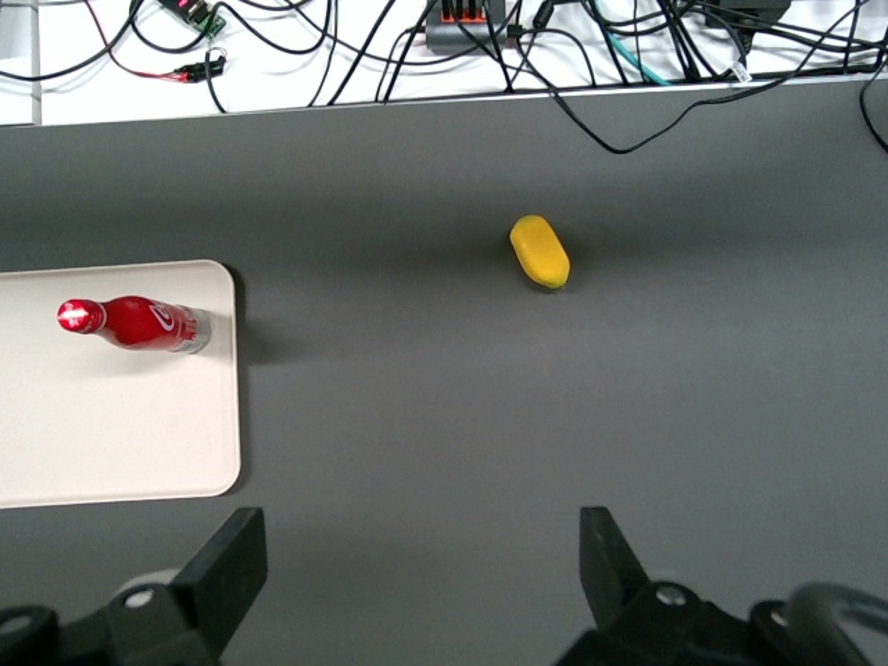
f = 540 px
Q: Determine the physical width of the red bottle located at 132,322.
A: 4.9 cm.
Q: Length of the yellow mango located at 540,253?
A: 8.3 cm.
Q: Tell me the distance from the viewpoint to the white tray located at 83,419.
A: 60.7 cm.
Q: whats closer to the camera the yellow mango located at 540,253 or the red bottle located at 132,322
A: The red bottle.
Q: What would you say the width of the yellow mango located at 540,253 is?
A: 4.7 cm.
